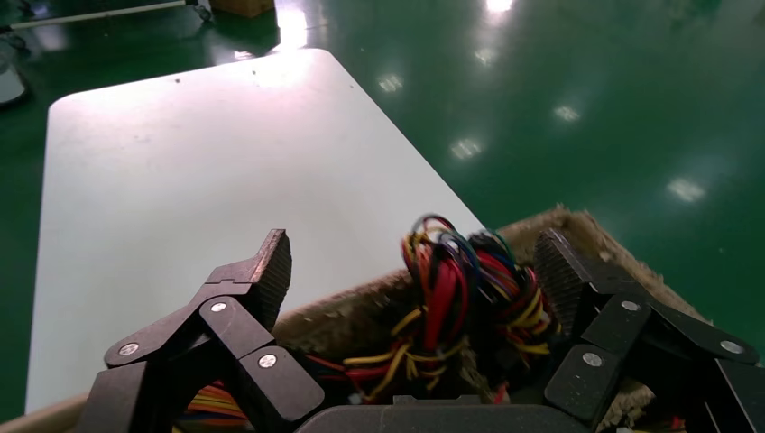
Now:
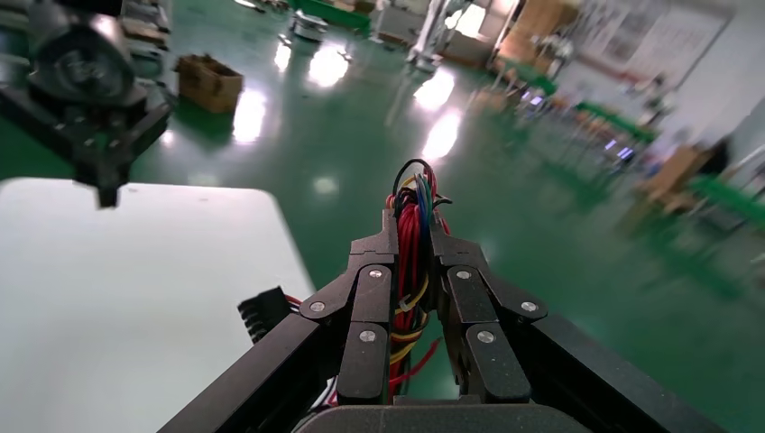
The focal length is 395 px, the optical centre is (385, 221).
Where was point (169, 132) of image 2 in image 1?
[213, 48]
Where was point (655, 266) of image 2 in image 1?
out of view
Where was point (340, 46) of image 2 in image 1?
out of view
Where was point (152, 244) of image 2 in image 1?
[212, 127]
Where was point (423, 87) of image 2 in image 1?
out of view
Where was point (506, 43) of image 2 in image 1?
out of view
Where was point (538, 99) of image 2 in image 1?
out of view
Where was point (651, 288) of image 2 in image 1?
out of view
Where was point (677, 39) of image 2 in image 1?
out of view
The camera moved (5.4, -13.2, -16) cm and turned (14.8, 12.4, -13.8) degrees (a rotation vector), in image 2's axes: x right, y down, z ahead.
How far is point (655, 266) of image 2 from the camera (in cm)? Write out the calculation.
Match in image 1: out of view, so can't triangulate
Depth by eye: about 339.0 cm
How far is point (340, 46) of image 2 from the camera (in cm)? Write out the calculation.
Match in image 1: out of view, so can't triangulate
Depth by eye: about 590.2 cm
